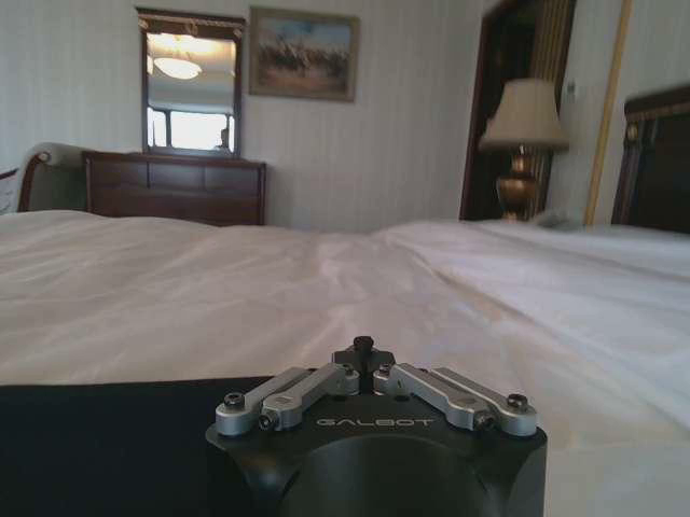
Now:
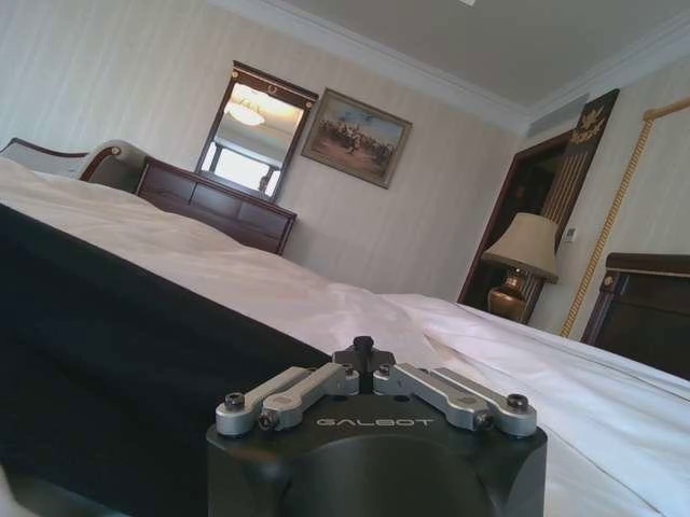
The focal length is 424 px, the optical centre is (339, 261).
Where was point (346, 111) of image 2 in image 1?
[281, 27]
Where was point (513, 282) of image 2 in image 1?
[520, 165]
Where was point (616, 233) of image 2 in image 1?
[628, 70]
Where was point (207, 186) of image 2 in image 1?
[161, 163]
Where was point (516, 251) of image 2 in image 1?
[516, 128]
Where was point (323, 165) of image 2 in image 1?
[277, 97]
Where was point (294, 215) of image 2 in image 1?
[264, 164]
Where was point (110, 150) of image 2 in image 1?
[38, 158]
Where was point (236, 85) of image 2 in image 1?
[150, 36]
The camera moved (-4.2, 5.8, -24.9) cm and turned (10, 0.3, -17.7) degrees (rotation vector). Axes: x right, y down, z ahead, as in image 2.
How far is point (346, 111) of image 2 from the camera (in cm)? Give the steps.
Match in image 1: (281, 27)
Lens distortion: small
Corrected for the turn = (281, 27) rotated by (-10, -0.3, 17.7) degrees = (341, 109)
Parallax in x = 341 - 346 = -5 px, too small to triangulate
Depth ~ 361.1 cm
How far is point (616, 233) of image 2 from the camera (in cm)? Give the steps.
Match in image 1: (628, 70)
Lens distortion: small
Corrected for the turn = (628, 70) rotated by (-10, -0.3, 17.7) degrees = (644, 242)
Parallax in x = 644 - 616 = 28 px
Pixels from centre = 644 - 339 = 305 px
Depth = (focal length * move right - pixels from centre * move ahead) / parallax = (424 * (-4.2) - 305 * (-24.9)) / 28 = (-1780.8 - (-7594.5)) / 28 = 5813.7 / 28 = 207.6 cm
